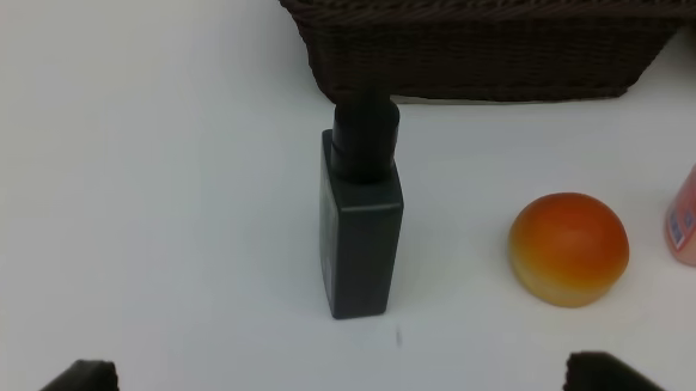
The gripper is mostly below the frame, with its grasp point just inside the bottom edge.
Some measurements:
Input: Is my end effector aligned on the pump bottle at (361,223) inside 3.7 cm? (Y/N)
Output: N.
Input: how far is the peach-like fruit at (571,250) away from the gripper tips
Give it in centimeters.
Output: About 31.8 cm.
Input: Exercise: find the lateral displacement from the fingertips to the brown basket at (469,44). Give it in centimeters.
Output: 10.3 cm right.
